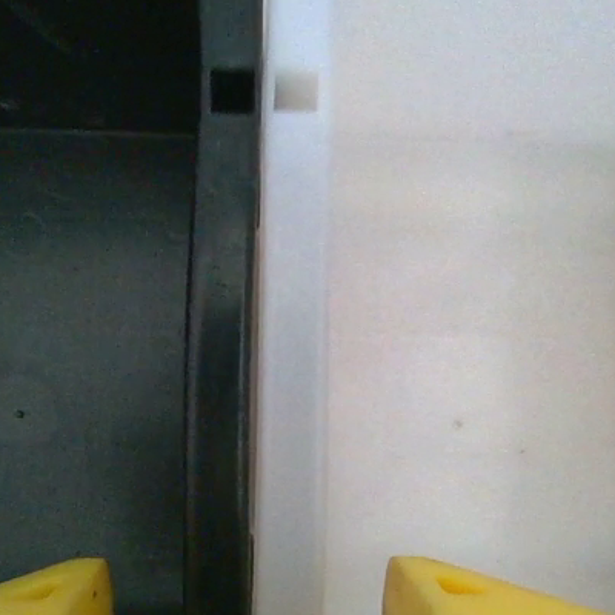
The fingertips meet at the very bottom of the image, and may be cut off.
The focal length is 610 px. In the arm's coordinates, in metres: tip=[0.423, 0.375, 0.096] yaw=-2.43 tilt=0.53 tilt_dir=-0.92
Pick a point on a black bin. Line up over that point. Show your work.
Black bin: at (3, 214)
Where the gripper would land: (247, 589)
Error right in the picture ≈ -0.064 m
Error up in the picture ≈ 0.082 m
Picture right, in the arm's axes = (cos(yaw), sin(yaw)) = (cos(-2.43), sin(-2.43)) = (-0.757, -0.653)
Picture up, in the arm's axes = (-sin(yaw), cos(yaw)) = (0.653, -0.757)
Move = error right * picture right + error up * picture up = -0.064 * (-0.757, -0.653) + 0.082 * (0.653, -0.757) = (0.102, -0.020) m
Goal = tip + move = (0.423, 0.375) + (0.102, -0.020) = (0.525, 0.355) m
Distance to move = sqrt(0.102^2 + (-0.020)^2) = 0.104 m
Lined up before the move (within 0.02 m)? 0.104 >= 0.02, so no
